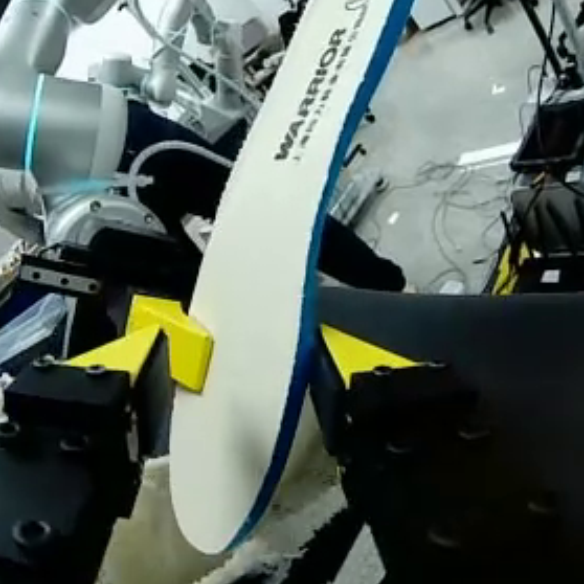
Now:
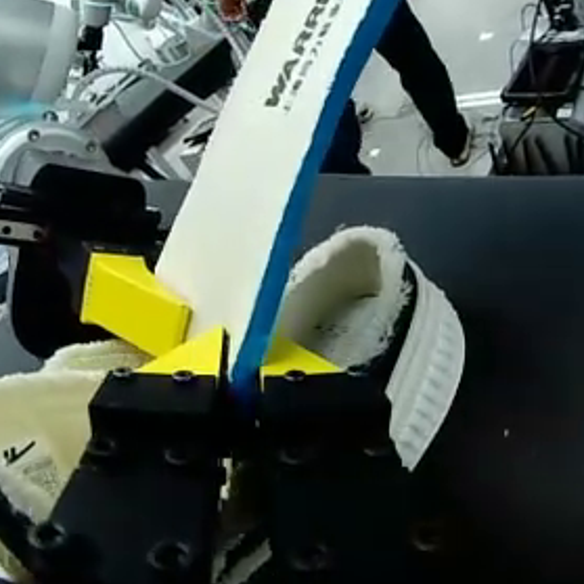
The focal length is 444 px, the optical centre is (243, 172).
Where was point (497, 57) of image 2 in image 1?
[508, 115]
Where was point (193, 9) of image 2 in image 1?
[208, 87]
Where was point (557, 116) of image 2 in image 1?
[566, 180]
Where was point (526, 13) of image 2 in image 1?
[532, 74]
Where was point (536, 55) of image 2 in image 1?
[544, 118]
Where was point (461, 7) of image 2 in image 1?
[471, 66]
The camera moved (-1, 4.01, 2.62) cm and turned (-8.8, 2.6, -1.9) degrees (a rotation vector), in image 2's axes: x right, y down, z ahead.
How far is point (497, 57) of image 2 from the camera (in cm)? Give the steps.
Same point in image 1: (508, 115)
Lens distortion: too large to triangulate
Depth by eye: about 174.9 cm
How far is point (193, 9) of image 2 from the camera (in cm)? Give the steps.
Same point in image 1: (208, 87)
Lens distortion: too large to triangulate
Depth by eye: about 198.7 cm
